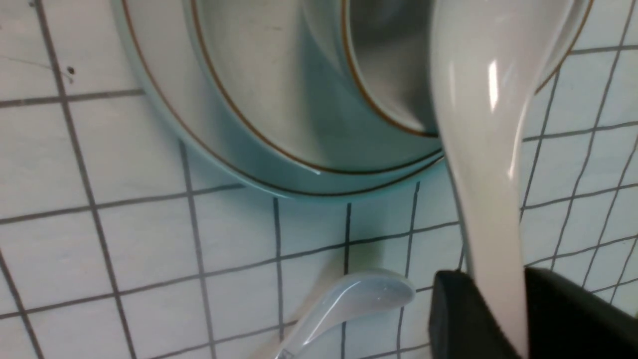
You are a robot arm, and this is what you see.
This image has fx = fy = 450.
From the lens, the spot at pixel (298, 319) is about 0.261m away.
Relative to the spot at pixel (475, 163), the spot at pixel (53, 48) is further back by 0.048m.
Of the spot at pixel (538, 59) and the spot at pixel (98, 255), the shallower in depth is the spot at pixel (538, 59).
